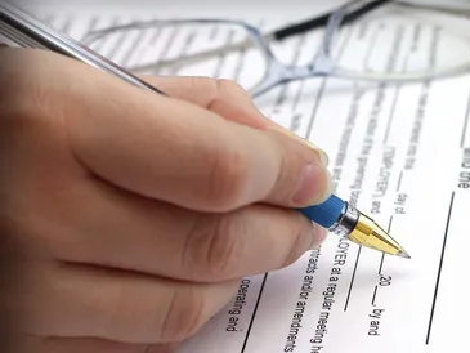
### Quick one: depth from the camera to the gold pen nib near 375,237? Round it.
The gold pen nib near 375,237 sits about 39 cm away.

